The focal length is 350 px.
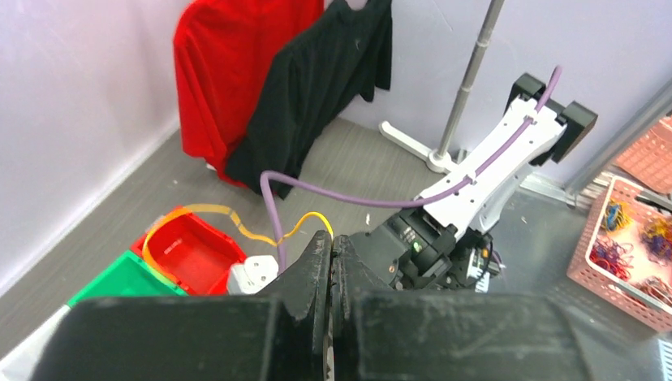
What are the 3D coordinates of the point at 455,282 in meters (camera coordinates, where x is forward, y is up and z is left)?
(0.716, -0.188, -0.245)

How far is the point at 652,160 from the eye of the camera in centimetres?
89.8

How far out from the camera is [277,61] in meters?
0.49

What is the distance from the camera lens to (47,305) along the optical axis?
2.076 feet

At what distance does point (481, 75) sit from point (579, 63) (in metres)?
0.18

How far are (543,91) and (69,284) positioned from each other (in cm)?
84.8

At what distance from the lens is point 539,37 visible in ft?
2.25

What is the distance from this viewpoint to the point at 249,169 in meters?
0.78

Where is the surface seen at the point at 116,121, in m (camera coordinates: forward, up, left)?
(0.767, 0.152, 0.485)

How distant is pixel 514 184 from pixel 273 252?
47.3 centimetres

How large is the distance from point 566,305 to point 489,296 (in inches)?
33.76

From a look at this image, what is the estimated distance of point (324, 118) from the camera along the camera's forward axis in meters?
0.81

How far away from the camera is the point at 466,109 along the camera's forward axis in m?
0.87

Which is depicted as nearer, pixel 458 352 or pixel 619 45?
pixel 458 352

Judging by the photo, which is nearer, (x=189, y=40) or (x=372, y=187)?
(x=189, y=40)

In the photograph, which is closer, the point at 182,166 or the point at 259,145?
the point at 259,145

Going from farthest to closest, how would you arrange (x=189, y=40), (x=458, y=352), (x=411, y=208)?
(x=189, y=40) > (x=411, y=208) > (x=458, y=352)

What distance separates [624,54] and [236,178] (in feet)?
2.67

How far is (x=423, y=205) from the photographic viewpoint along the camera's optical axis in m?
0.40

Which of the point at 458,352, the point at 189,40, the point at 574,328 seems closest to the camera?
the point at 458,352

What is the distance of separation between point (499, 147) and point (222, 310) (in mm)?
412

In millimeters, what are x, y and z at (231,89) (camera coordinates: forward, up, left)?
(668, 192, 199)

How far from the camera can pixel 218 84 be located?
0.63 m
